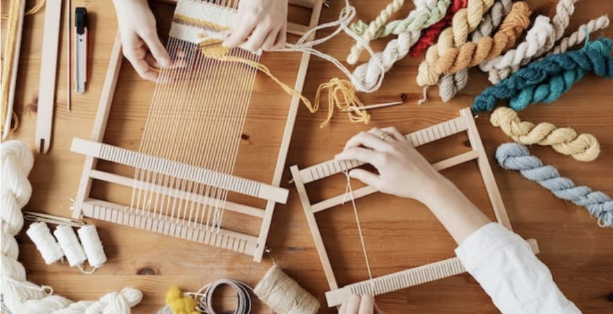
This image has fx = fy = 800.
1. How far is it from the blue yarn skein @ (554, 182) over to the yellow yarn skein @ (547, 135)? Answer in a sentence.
In the real scene, the blue yarn skein @ (554, 182) and the yellow yarn skein @ (547, 135) are separated by 7 cm, point to point.
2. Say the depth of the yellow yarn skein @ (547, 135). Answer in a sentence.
The yellow yarn skein @ (547, 135) has a depth from the camera of 125 cm.
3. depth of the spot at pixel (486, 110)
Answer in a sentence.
In this image, the depth of the spot at pixel (486, 110) is roughly 128 cm.
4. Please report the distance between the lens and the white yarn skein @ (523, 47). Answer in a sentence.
From where the picture was taken, the white yarn skein @ (523, 47) is about 123 cm away.
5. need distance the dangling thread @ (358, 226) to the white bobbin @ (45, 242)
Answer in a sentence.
Going straight from the dangling thread @ (358, 226) to the white bobbin @ (45, 242) covers 49 cm.
